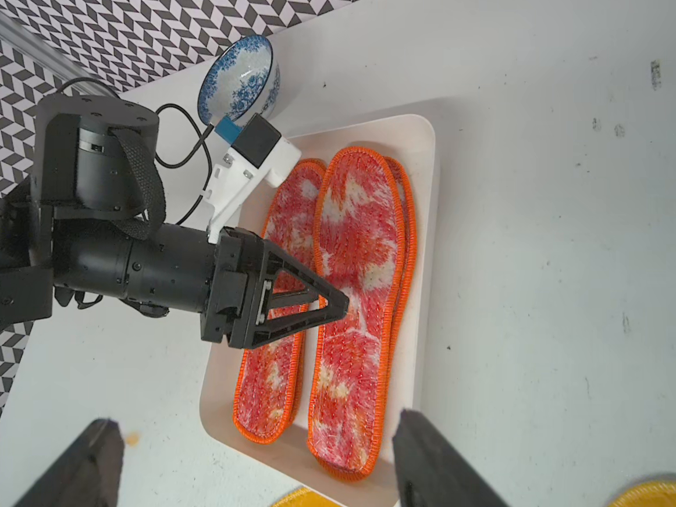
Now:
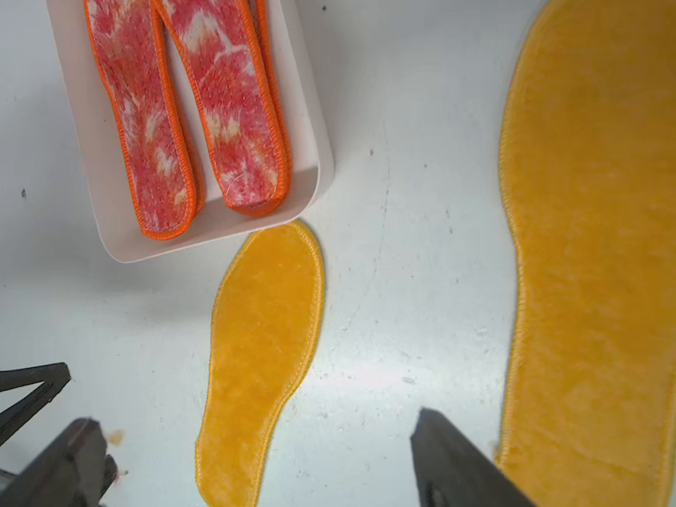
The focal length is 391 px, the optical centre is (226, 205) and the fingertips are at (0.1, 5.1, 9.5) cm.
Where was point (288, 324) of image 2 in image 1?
out of view
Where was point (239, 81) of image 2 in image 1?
[363, 361]
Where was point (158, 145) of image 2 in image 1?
[276, 360]
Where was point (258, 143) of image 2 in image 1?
[360, 419]
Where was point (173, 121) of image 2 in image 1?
[294, 350]
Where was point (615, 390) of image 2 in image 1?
out of view
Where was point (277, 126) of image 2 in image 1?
[381, 417]
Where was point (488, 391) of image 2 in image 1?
out of view
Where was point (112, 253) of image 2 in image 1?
[200, 413]
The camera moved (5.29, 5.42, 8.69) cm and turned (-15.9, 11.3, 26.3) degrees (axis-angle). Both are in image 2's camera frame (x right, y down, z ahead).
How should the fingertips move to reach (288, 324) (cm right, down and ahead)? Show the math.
Same point in image 1: out of view, so can't triangulate
Estimated depth ≈ 25.7 cm
Right of the camera ≈ 4.0 cm
Down from the camera ≈ 7.3 cm
From the fingertips = (right, down, depth) - fingertips = (4.0, 7.3, 25.7) - (0.1, 5.1, 9.5) = (3.9, 2.2, 16.2) cm
Would closing now pinch that exact spot? no
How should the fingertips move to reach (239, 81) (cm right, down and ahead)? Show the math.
Same point in image 1: (363, 361)
Lens distortion: small, but non-square pixels can throw off triangulation
Estimated depth ≈ 23.6 cm
Right of the camera ≈ 0.8 cm
Down from the camera ≈ -7.0 cm
From the fingertips = (right, down, depth) - fingertips = (0.8, -7.0, 23.6) - (0.1, 5.1, 9.5) = (0.7, -12.1, 14.1) cm
Would closing now pinch that exact spot? no
